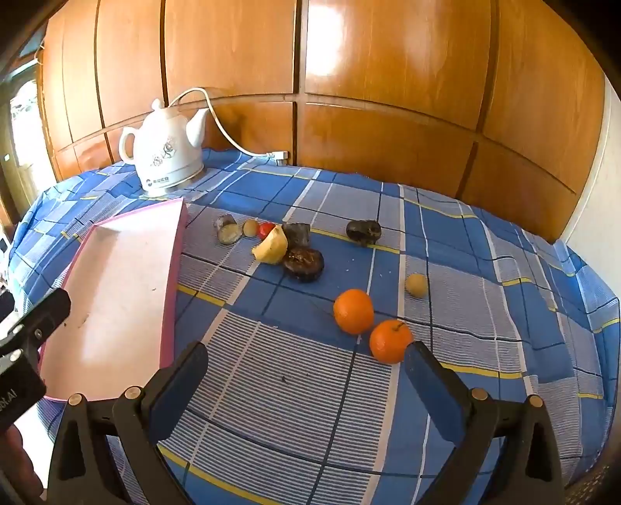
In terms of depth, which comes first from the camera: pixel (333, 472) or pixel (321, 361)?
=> pixel (333, 472)
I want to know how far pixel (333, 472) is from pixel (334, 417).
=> approximately 4.7 centimetres
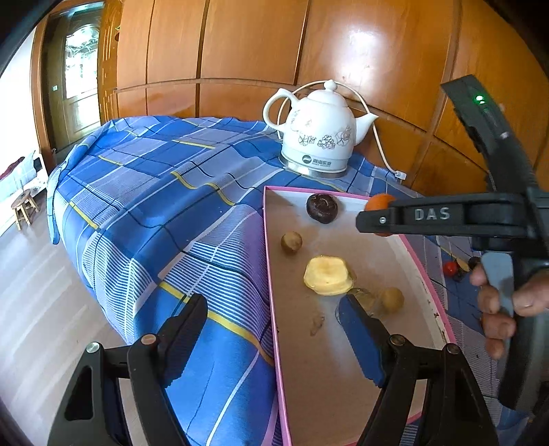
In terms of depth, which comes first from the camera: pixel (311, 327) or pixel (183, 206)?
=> pixel (311, 327)
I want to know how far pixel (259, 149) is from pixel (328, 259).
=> approximately 35.5 centimetres
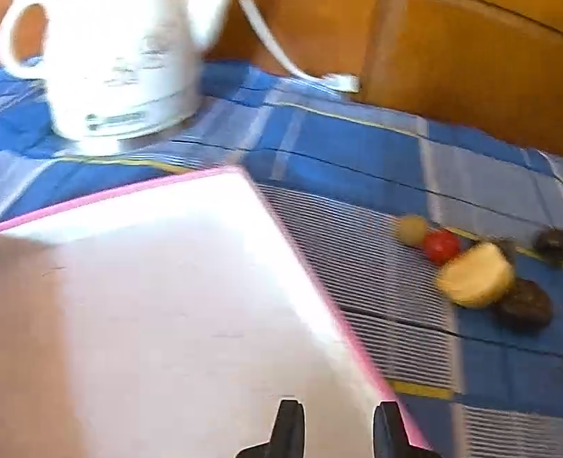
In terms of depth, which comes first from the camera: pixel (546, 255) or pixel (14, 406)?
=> pixel (14, 406)
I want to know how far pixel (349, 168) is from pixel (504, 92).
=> approximately 27.6 centimetres
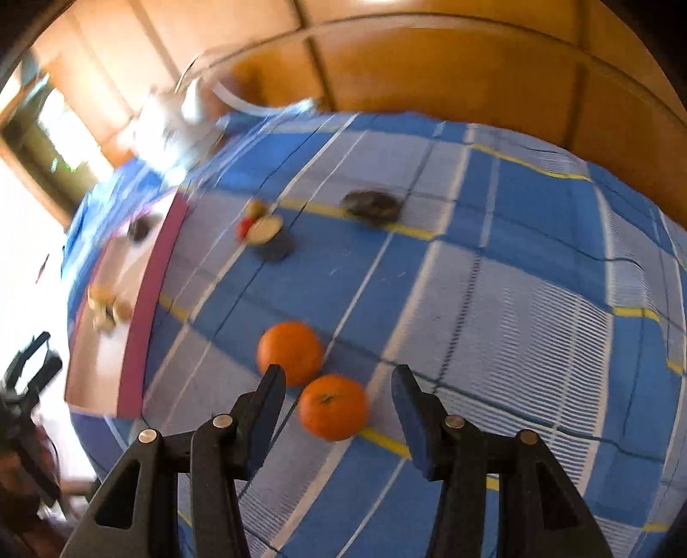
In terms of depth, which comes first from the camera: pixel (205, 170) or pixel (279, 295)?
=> pixel (279, 295)
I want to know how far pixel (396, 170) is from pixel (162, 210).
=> approximately 33.3 centimetres
